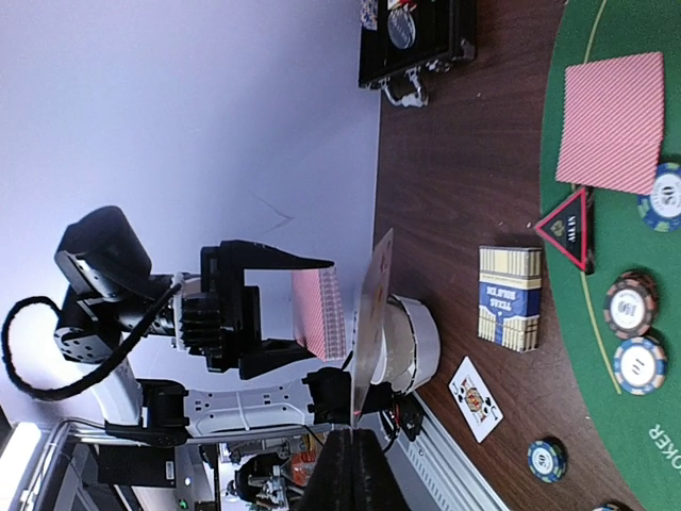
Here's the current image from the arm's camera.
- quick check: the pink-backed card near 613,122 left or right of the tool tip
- Looks like right.
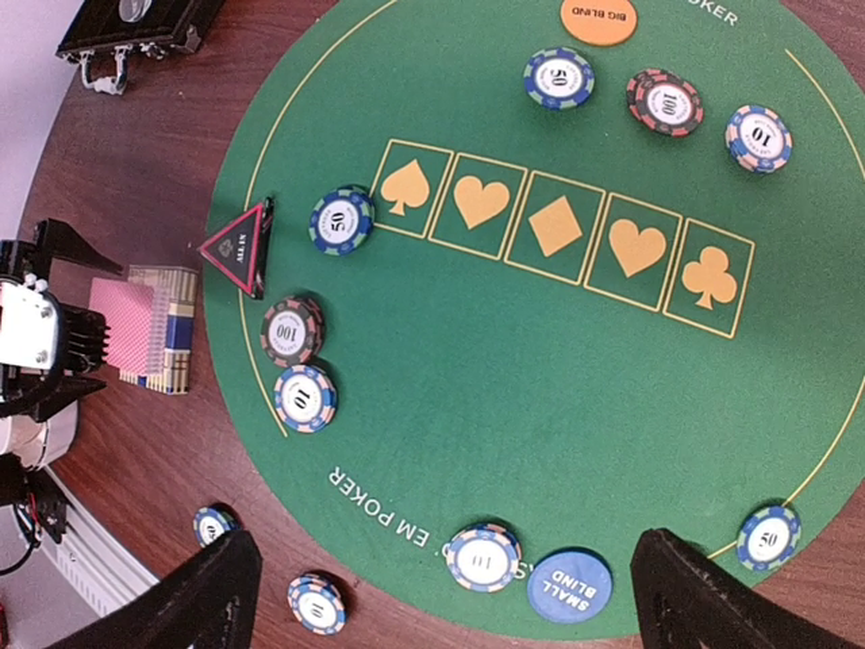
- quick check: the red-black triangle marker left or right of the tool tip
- Looks like left.
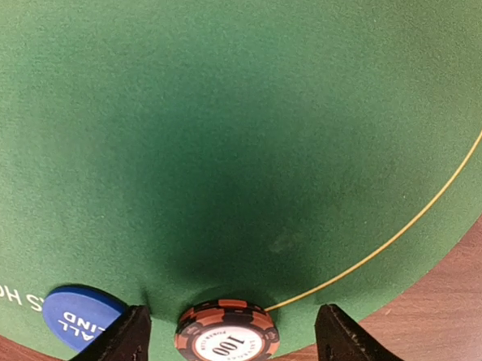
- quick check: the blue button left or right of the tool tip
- Looks like left.
